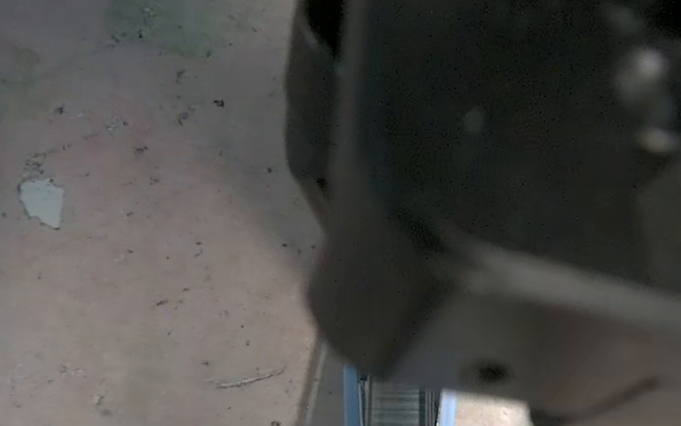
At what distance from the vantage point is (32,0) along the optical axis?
177 millimetres

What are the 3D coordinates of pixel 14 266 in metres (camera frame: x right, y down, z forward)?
(-0.078, 0.014, 0.160)

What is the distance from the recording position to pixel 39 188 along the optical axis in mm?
165

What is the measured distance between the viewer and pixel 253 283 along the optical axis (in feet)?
0.524

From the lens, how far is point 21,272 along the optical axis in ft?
0.523

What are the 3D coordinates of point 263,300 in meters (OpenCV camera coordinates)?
(-0.019, 0.022, 0.159)

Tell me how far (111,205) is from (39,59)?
3.9cm

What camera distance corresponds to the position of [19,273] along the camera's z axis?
0.159 m

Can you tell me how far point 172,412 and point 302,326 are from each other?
37 millimetres

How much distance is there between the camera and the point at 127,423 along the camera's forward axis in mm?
150

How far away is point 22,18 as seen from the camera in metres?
0.176

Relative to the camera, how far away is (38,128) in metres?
0.169

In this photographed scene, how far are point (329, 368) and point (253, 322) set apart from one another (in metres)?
0.023
